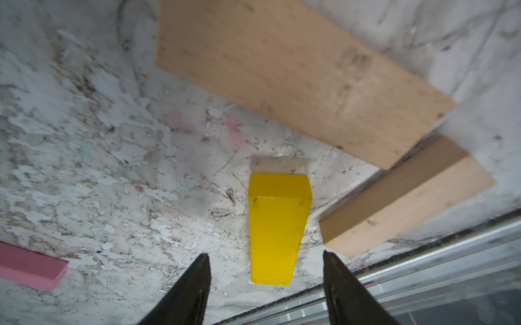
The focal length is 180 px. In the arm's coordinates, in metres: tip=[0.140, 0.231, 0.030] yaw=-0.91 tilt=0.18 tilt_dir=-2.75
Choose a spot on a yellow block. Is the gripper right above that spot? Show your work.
Yellow block: at (279, 193)
Going straight down, the gripper lands at: (263, 245)
Gap right in the picture: about 0.007 m
Gap up in the picture: about 0.036 m
Picture right, in the arm's axes = (cos(yaw), sin(yaw)) = (cos(-0.91), sin(-0.91)) = (0.614, -0.790)
Picture up, in the arm's axes = (-sin(yaw), cos(yaw)) = (0.790, 0.614)
Move = gap right * picture right + gap up * picture up = 0.007 * (0.614, -0.790) + 0.036 * (0.790, 0.614) = (0.033, 0.017) m
Goal = tip + move = (0.140, 0.231) + (0.033, 0.017) = (0.173, 0.248) m
Length of the move = sqrt(0.033^2 + 0.017^2) = 0.037 m
Lined up (within 0.02 m)? 0.037 >= 0.02, so no
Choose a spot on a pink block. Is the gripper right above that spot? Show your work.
Pink block: at (49, 271)
Going straight down, the gripper lands at: (263, 245)
Gap right in the picture: about -0.182 m
Gap up in the picture: about -0.065 m
Picture right, in the arm's axes = (cos(yaw), sin(yaw)) = (cos(-0.91), sin(-0.91)) = (0.614, -0.790)
Picture up, in the arm's axes = (-sin(yaw), cos(yaw)) = (0.790, 0.614)
Move = gap right * picture right + gap up * picture up = -0.182 * (0.614, -0.790) + (-0.065) * (0.790, 0.614) = (-0.163, 0.104) m
Goal = tip + move = (0.140, 0.231) + (-0.163, 0.104) = (-0.023, 0.335) m
Length of the move = sqrt((-0.163)^2 + 0.104^2) = 0.193 m
Lined up (within 0.02 m)? 0.193 >= 0.02, so no
